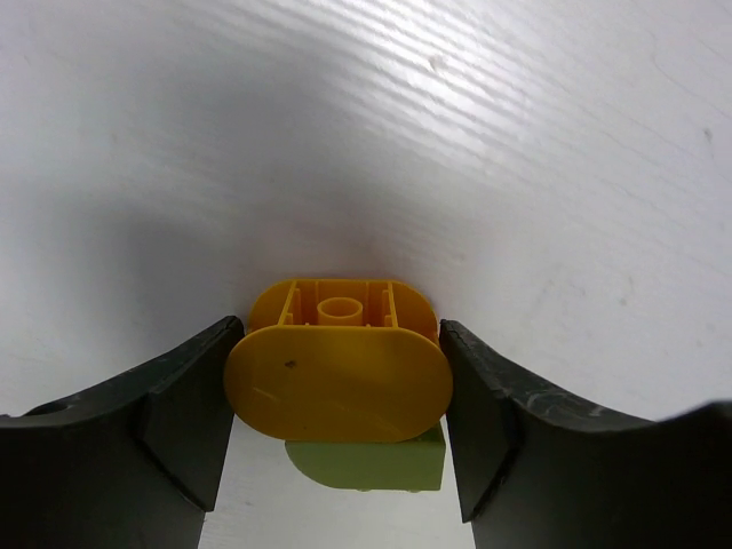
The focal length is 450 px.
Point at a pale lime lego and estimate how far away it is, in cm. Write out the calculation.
Location: (372, 462)
Endpoints: (302, 473), (444, 456)
Size in pixels = √((444 − 302)² + (473 − 456)²) = 143 px
Physical size ≈ 4.3 cm
Distance = focal length × physical size / size in pixels = 450 × 4.3 / 143 = 13.5 cm
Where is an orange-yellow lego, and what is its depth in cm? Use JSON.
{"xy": [337, 384], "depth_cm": 11.9}
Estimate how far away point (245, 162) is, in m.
0.129
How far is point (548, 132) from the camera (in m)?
0.134
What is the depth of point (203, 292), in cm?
14.4
